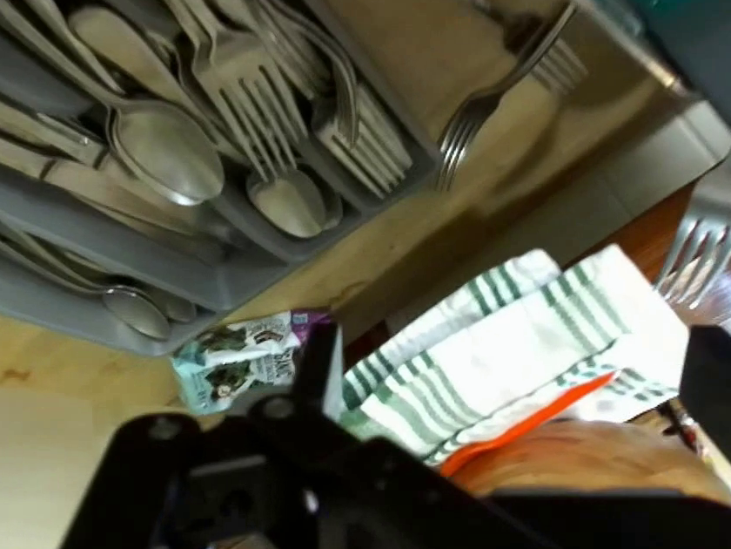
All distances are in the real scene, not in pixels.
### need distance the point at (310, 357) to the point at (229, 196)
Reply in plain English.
Estimated: 26.0 cm.

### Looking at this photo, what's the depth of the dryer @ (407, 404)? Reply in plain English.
No dryer in view, so I can't say.

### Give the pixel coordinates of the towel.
(506, 345)

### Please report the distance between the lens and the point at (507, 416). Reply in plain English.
44.4 cm.

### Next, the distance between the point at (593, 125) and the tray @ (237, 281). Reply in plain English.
Roughly 30.2 cm in a straight line.

